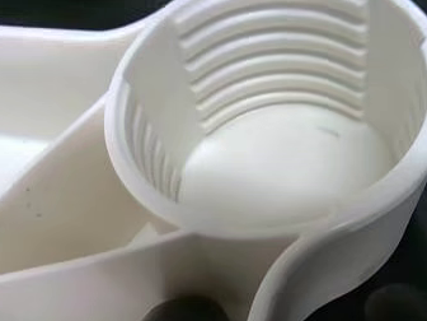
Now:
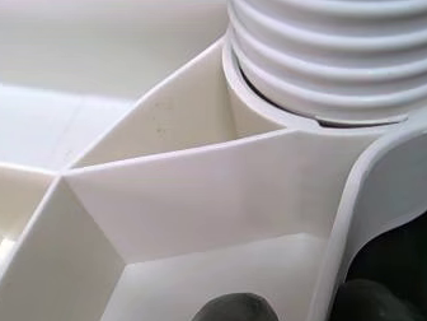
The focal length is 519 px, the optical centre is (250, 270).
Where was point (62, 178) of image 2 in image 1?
moved
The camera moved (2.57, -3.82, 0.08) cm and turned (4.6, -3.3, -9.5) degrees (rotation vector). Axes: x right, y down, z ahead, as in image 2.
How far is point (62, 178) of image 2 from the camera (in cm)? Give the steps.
Match in image 1: it moved, so can't triangulate
Depth: about 11.3 cm
